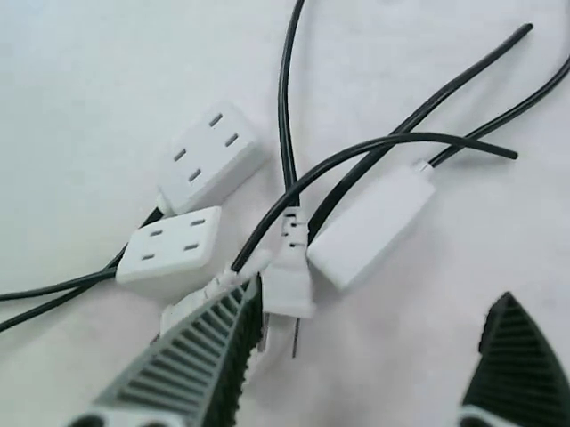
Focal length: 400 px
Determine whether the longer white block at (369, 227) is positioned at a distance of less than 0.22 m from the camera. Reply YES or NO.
YES
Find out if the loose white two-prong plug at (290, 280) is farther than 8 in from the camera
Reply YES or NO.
NO
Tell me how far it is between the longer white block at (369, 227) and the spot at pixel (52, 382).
176 mm
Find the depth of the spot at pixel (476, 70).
164 mm
